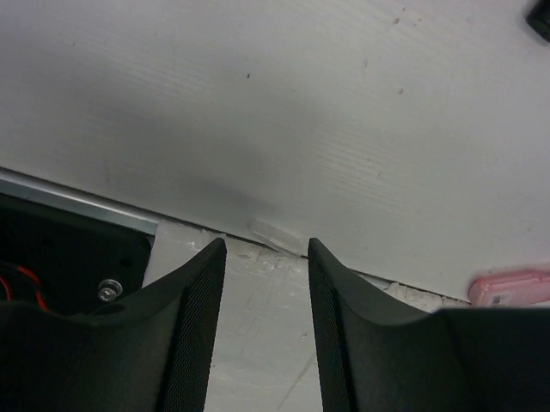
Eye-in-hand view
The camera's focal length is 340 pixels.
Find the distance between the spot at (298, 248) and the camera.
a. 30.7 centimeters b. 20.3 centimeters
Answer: b
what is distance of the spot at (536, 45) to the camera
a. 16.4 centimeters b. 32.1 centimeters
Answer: a
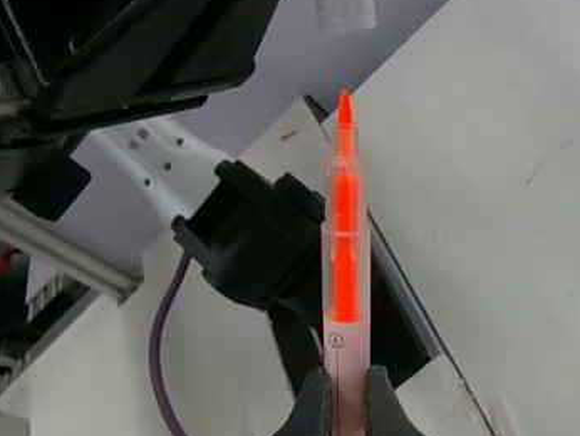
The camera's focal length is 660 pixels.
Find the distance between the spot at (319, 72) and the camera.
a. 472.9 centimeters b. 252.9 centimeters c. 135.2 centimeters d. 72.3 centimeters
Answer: d
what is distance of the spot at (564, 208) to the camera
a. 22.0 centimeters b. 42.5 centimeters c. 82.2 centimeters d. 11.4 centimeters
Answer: b
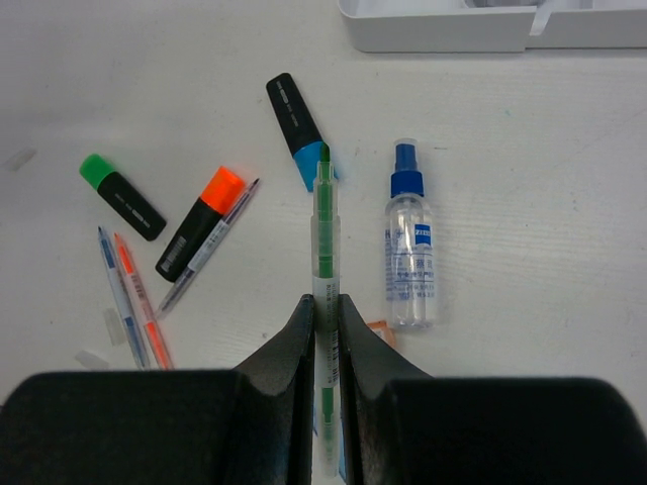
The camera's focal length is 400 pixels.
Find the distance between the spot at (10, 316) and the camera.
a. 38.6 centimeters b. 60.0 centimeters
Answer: a
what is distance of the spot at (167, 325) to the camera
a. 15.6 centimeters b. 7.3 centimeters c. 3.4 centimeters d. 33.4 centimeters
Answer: d
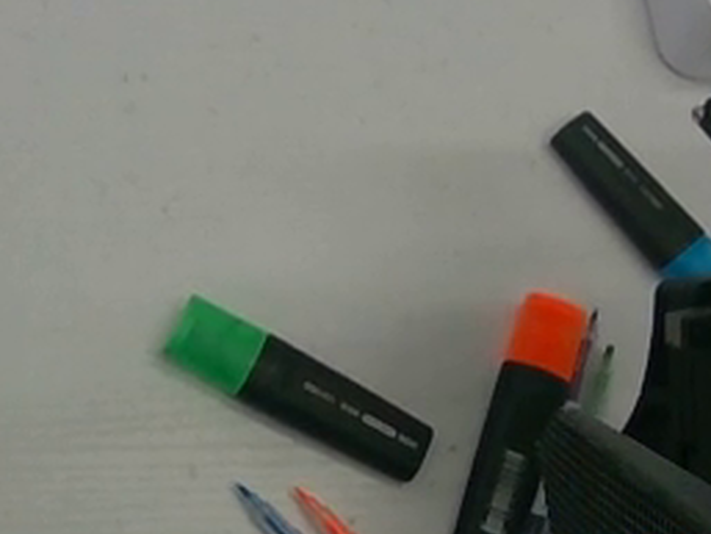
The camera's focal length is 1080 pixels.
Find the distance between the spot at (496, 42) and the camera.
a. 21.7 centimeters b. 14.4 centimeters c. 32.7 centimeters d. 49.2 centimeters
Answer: d
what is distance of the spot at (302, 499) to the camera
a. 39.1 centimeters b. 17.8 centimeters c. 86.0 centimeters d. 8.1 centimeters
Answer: a
